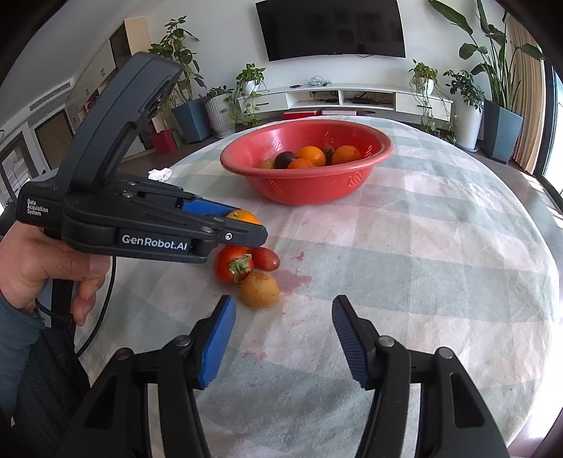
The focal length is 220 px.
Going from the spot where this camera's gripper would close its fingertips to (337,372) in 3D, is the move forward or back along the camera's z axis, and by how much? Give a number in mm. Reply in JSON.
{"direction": "back", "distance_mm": 18}

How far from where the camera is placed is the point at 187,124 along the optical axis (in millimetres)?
2114

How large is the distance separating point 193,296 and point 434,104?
2.061 metres

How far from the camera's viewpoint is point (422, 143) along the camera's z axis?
0.320m

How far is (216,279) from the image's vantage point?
0.591 feet

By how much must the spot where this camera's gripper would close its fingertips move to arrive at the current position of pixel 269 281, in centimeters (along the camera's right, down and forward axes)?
(-1.0, -1.1, 1.6)

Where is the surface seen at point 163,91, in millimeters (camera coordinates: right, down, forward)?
(-65, -84, 82)

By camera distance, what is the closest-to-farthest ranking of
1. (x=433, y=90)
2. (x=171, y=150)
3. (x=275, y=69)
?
(x=433, y=90), (x=275, y=69), (x=171, y=150)

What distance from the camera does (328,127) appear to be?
0.930 ft

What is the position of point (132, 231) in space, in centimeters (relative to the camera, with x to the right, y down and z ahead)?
(-6.8, -0.6, 8.2)

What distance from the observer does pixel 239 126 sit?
2.116 m

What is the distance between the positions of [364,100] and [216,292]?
84.22 inches

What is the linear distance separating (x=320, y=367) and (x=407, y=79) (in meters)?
2.380

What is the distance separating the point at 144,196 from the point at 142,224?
8.4 centimetres

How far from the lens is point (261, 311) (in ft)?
0.498

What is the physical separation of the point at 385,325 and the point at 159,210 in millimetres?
157

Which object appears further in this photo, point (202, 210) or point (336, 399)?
point (202, 210)

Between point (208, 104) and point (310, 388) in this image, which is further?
point (208, 104)

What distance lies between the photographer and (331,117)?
1.581ft

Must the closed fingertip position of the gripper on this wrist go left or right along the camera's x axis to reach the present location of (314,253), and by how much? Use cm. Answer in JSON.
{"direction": "right", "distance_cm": 2.6}

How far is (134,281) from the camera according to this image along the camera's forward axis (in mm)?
192

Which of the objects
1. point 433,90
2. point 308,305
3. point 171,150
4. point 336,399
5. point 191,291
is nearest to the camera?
point 336,399

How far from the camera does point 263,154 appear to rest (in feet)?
0.951

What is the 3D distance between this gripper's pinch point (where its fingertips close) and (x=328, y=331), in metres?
0.036

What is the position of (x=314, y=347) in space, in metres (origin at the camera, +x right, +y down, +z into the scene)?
(0.021, 0.066, 0.126)

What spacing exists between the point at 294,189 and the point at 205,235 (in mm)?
107

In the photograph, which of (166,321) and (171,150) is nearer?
(166,321)
